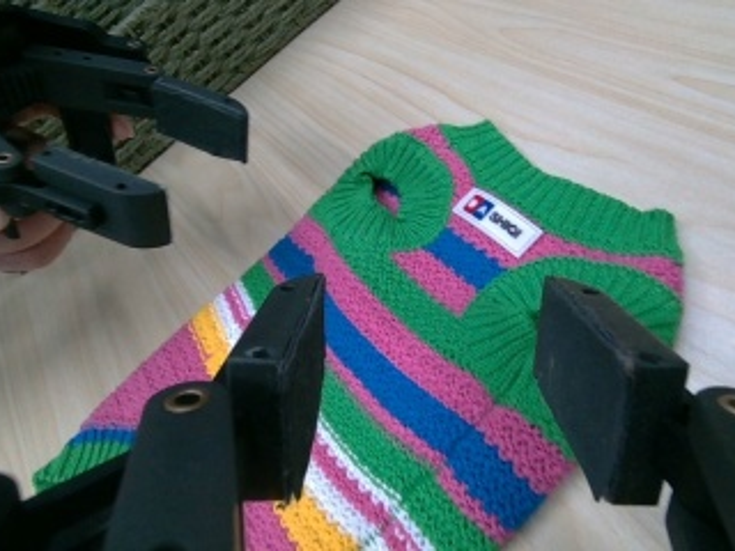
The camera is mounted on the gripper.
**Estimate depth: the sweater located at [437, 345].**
approximately 17.3 centimetres

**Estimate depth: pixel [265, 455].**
approximately 7.3 centimetres

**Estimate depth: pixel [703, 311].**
approximately 15.5 centimetres

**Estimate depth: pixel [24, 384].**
approximately 28.7 centimetres

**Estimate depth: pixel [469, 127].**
approximately 22.6 centimetres

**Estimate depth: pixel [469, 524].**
approximately 14.4 centimetres

